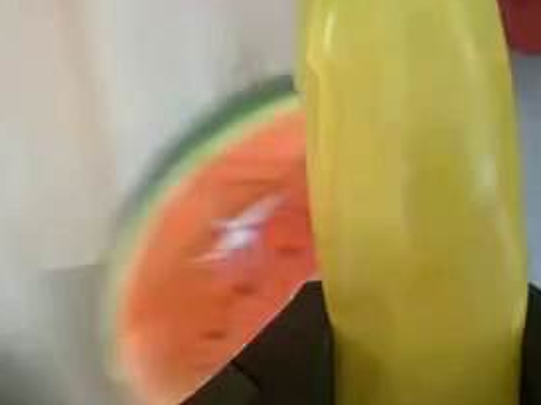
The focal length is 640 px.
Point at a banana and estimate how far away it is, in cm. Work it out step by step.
Pixel: (411, 176)
Edge pixels: (310, 200), (519, 187)
Apparent span = √((519 − 310)² + (200 − 187)²) = 209 px
Actual span ≈ 2.8 cm
Depth = focal length × actual span / apparent span = 640 × 2.8 / 209 = 8.6 cm
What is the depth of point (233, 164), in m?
0.191
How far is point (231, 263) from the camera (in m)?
0.207
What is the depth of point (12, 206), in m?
0.234
